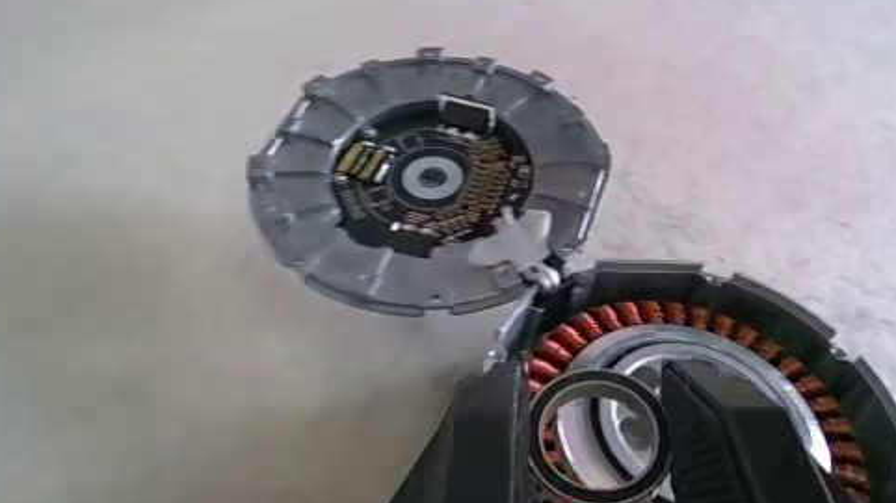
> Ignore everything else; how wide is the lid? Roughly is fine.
0.09 meters.
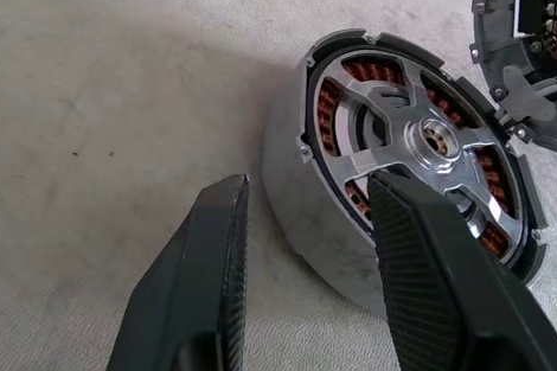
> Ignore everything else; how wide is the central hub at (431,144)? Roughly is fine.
0.02 meters.
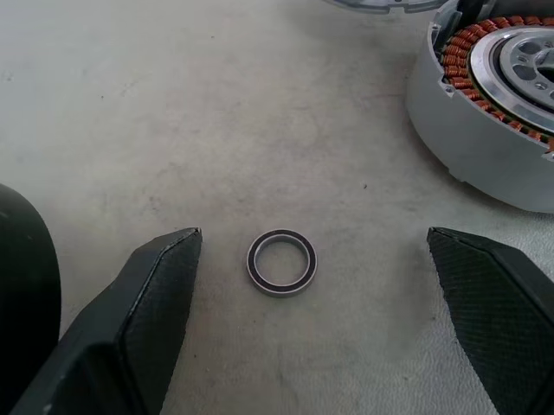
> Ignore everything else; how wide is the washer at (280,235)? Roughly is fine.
0.02 meters.
